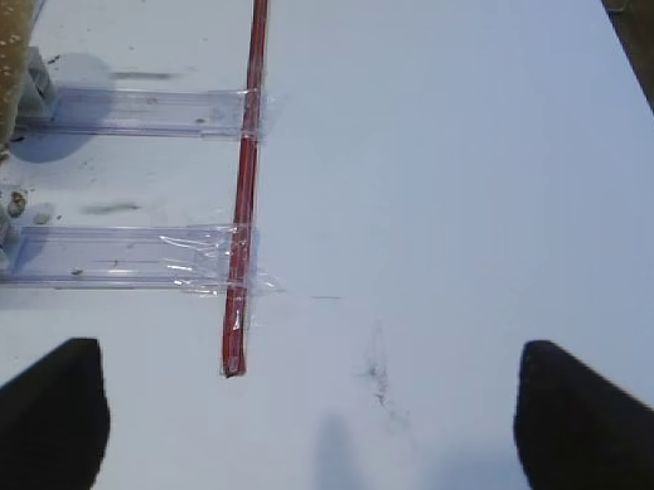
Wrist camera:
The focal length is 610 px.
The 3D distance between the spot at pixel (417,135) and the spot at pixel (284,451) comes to 21.3 cm.
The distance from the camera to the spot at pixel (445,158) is 38.4 cm.
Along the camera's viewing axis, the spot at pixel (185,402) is 29.1 cm out.
